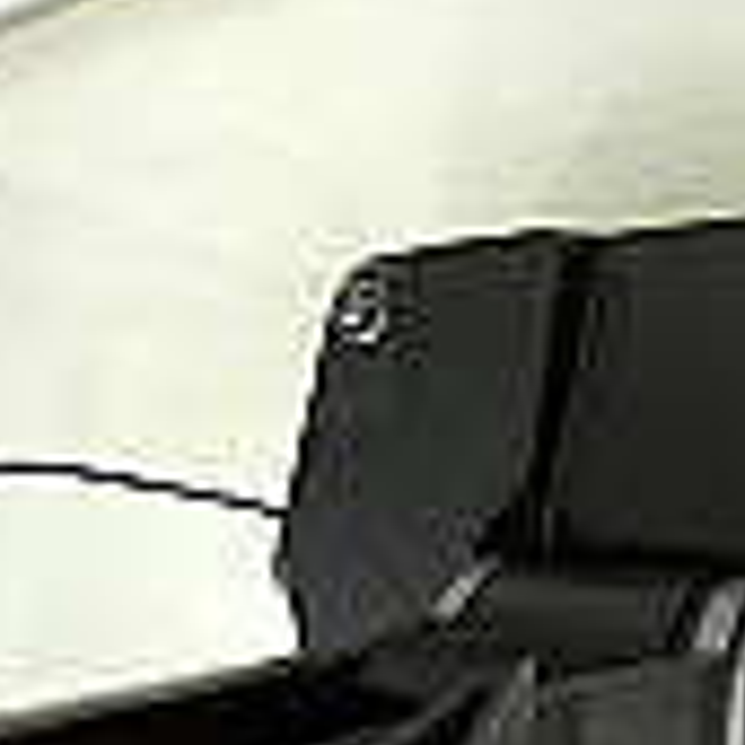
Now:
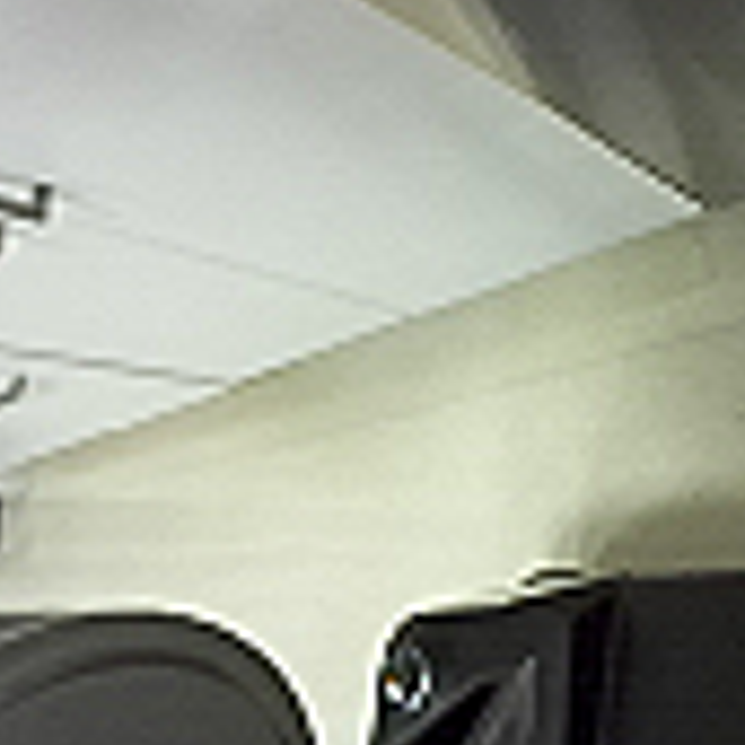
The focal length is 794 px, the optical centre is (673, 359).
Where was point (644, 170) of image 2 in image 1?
out of view
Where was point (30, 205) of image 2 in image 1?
out of view
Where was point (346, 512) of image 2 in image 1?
[250, 246]
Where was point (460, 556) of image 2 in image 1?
hidden
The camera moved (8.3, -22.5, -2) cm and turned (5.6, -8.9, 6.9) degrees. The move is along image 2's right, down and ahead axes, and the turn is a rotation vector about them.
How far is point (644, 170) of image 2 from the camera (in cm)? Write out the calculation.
In image 1: out of view, so can't triangulate
Depth ≈ 72.8 cm
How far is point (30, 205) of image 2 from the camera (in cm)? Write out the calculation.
In image 1: out of view, so can't triangulate
Depth ≈ 73.0 cm
